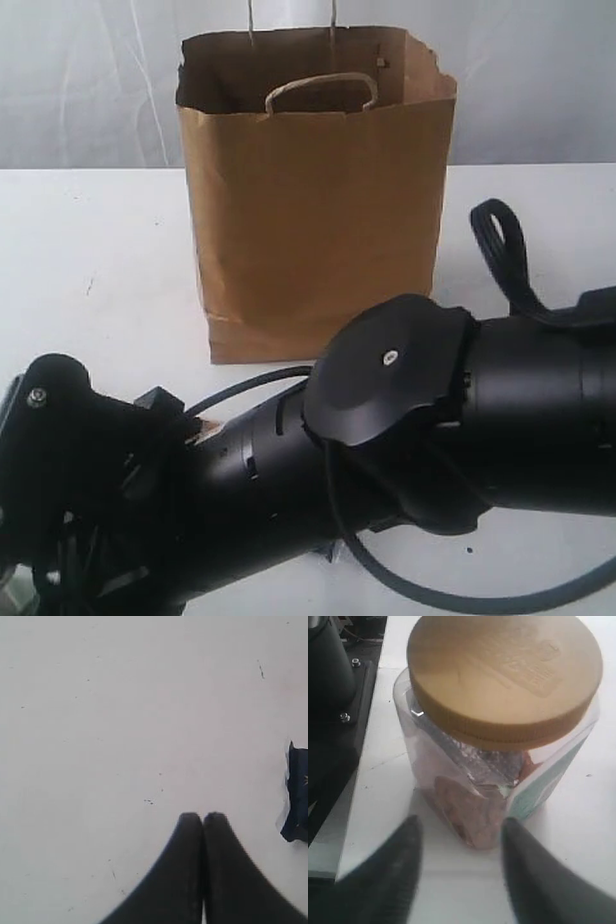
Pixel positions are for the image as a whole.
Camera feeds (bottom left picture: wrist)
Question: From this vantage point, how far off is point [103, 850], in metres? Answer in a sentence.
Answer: Relative to the camera, point [103, 850] sits at a depth of 0.331 metres.

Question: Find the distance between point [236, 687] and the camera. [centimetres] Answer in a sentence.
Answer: From the lens, point [236, 687] is about 46.0 centimetres away.

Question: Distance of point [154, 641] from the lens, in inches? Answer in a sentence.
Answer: The camera sees point [154, 641] at a depth of 22.0 inches.

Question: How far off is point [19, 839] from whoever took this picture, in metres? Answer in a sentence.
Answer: Point [19, 839] sits 0.350 metres from the camera.

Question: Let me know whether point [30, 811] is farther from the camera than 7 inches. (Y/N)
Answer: Y

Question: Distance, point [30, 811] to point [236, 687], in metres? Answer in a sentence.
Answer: The distance from point [30, 811] to point [236, 687] is 0.250 metres.

